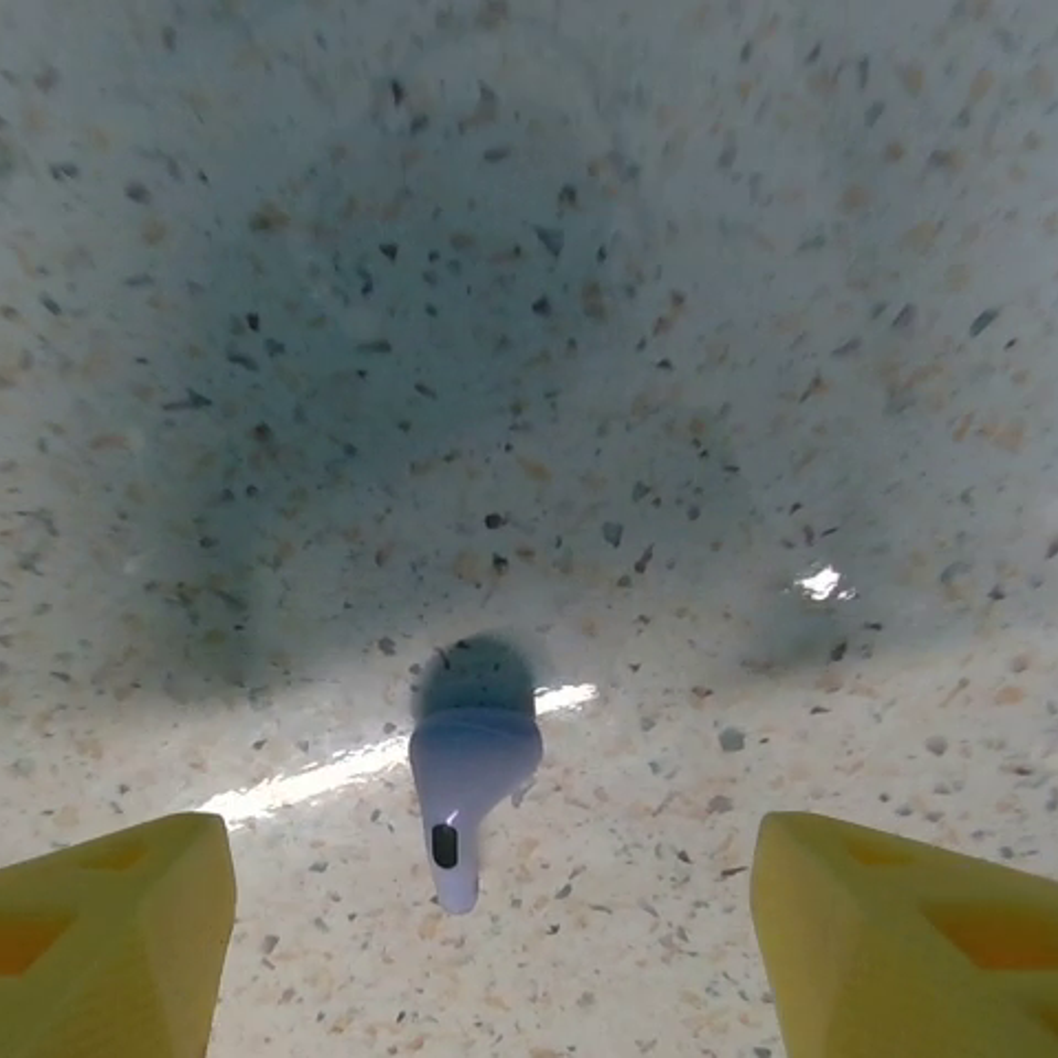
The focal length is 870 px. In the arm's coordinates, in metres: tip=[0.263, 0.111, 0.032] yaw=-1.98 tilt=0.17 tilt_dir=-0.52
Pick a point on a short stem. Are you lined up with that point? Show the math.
Short stem: at (466, 776)
Where the gripper would land: (489, 798)
Gap right in the picture ≈ -0.002 m
Gap up in the picture ≈ 0.002 m
Picture right, in the arm's axes = (cos(yaw), sin(yaw)) = (cos(-1.98), sin(-1.98)) = (-0.398, -0.917)
Picture up, in the arm's axes = (-sin(yaw), cos(yaw)) = (0.917, -0.398)
Move = gap right × picture right + gap up × picture up = -0.002 × (-0.398, -0.917) + 0.002 × (0.917, -0.398) = (0.003, 0.001) m
New position = tip + move = (0.263, 0.111) + (0.003, 0.001) = (0.266, 0.112) m
Distance to move = √(0.003² + 0.001²) = 0.003 m
Lined up (within 0.02 m)? 0.003 < 0.02, so yes
